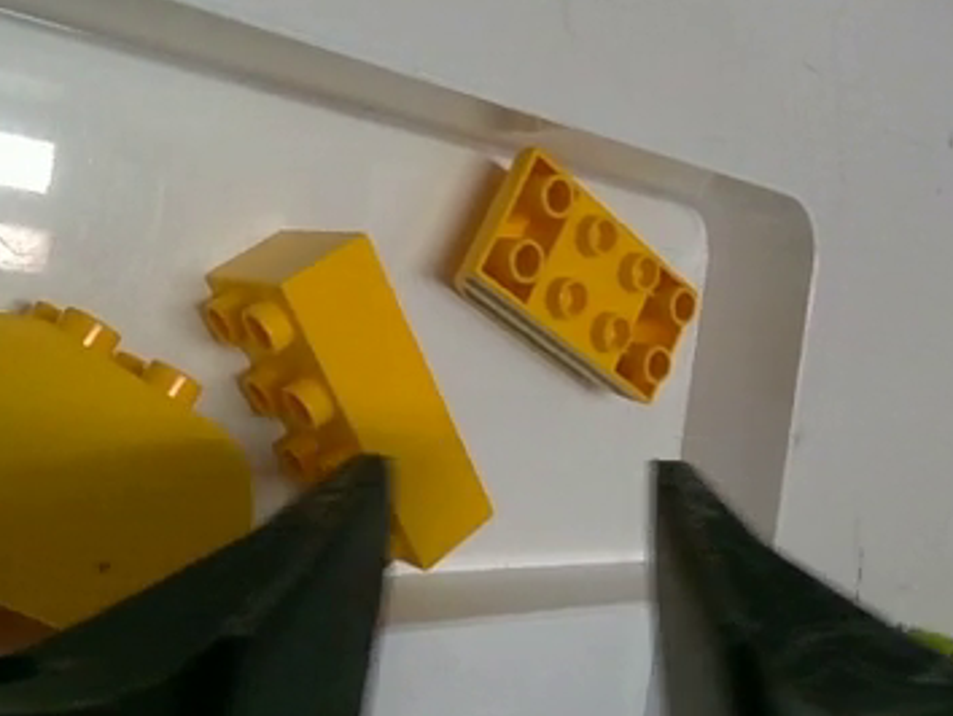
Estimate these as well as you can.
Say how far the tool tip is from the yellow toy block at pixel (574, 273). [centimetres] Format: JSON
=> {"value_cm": 9.4}
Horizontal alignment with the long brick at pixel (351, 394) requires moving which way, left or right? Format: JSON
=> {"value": "left"}
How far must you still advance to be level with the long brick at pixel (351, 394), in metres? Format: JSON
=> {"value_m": 0.033}
